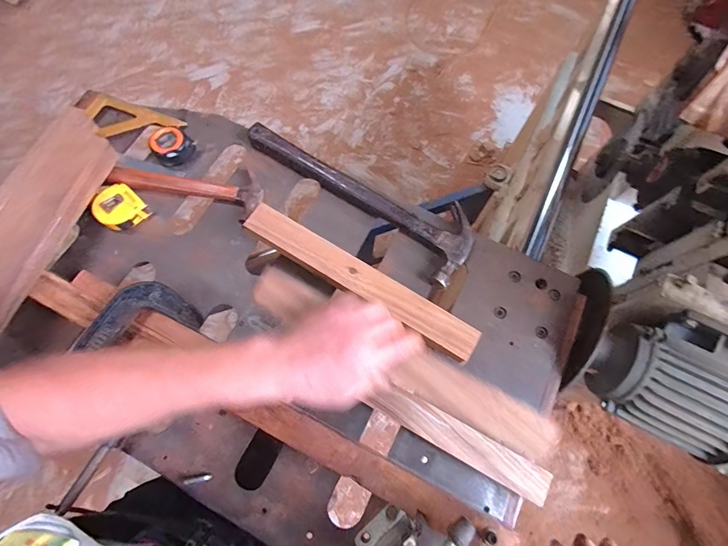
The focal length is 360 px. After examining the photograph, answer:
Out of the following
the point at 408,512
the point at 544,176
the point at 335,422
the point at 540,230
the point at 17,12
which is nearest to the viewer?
the point at 408,512

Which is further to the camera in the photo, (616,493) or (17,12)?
(17,12)

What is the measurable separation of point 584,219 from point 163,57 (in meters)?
1.996

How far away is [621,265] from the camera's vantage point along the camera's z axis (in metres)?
0.906

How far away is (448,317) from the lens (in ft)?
1.470

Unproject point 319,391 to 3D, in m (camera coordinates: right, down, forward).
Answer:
(-0.040, 0.108, 0.331)

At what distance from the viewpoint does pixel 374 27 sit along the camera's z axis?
5.806 feet

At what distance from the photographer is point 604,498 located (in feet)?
3.825

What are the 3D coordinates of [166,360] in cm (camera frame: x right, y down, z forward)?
(-17.1, 7.6, 31.6)

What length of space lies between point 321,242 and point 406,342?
18.8 centimetres

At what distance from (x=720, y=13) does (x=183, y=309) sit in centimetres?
91.2

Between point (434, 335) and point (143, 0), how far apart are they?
228.1 cm

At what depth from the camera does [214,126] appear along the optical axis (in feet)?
2.075

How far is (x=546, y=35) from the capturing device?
71.29 inches

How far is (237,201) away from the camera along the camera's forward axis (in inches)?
23.09

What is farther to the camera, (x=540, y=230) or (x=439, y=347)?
(x=540, y=230)

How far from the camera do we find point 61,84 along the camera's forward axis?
1.740 m

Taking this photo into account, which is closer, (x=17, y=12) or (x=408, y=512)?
(x=408, y=512)

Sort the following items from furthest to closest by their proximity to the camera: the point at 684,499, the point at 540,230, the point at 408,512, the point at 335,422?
1. the point at 684,499
2. the point at 540,230
3. the point at 335,422
4. the point at 408,512

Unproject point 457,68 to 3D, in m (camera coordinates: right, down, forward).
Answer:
(0.448, -0.978, 1.736)

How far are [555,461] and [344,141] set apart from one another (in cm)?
147.6

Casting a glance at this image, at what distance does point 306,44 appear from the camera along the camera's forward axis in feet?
5.662

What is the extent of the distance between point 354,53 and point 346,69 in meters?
0.108
